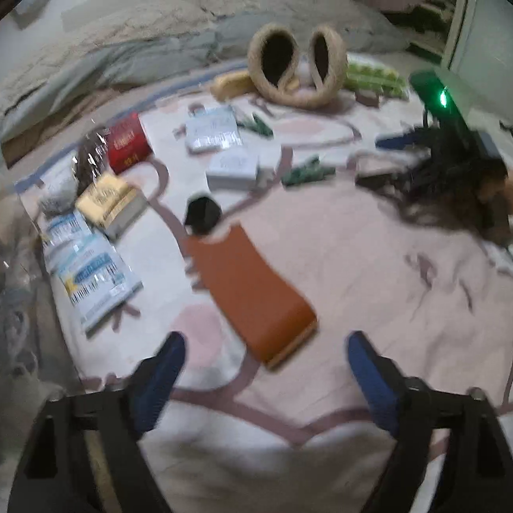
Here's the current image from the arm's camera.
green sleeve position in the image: not visible
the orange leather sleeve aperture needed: 1.8 inches
